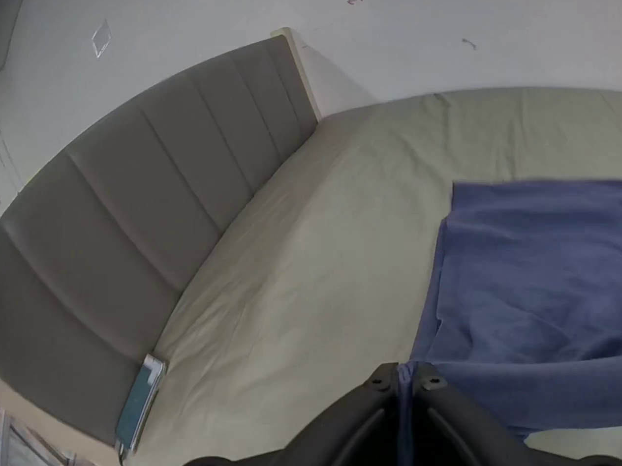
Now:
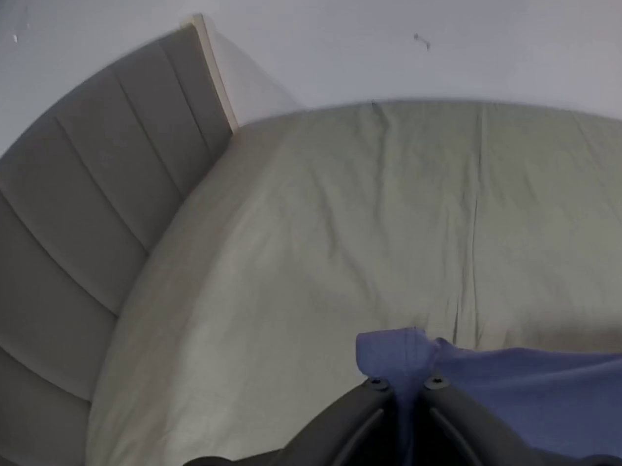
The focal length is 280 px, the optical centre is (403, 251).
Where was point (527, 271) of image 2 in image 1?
[558, 169]
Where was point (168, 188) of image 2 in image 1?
[274, 149]
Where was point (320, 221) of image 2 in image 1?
[405, 154]
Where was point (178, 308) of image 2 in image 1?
[291, 212]
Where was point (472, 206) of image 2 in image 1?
[515, 140]
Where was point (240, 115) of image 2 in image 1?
[323, 108]
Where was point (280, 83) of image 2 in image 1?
[358, 82]
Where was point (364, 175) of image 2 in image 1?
[435, 130]
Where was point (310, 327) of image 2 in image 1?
[404, 202]
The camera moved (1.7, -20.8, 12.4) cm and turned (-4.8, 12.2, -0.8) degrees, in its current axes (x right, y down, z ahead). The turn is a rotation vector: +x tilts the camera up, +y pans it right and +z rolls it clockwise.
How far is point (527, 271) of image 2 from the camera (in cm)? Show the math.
In image 1: (558, 169)
Lens distortion: too large to triangulate
Estimated depth ≈ 34.5 cm
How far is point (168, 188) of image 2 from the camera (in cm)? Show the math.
In image 1: (274, 149)
Lens distortion: too large to triangulate
Estimated depth ≈ 45.4 cm
